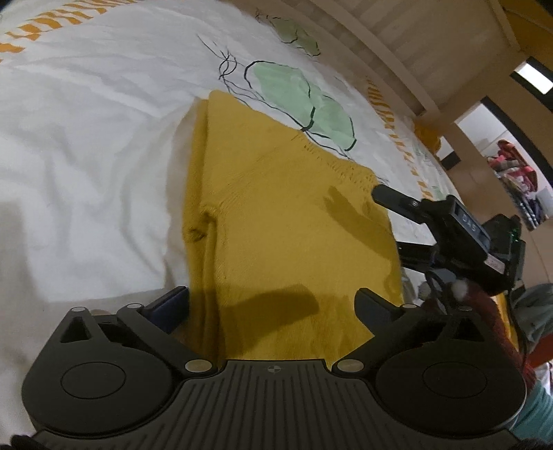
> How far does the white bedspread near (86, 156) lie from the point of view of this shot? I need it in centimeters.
12.0 cm.
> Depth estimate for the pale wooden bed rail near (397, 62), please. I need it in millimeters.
882 mm.
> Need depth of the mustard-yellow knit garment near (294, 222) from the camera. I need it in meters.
0.167 m.
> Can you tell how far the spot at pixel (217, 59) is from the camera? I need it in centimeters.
31.0 cm.
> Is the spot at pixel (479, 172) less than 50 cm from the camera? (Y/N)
N.
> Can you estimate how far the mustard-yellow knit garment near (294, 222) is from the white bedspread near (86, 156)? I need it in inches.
5.5 in.
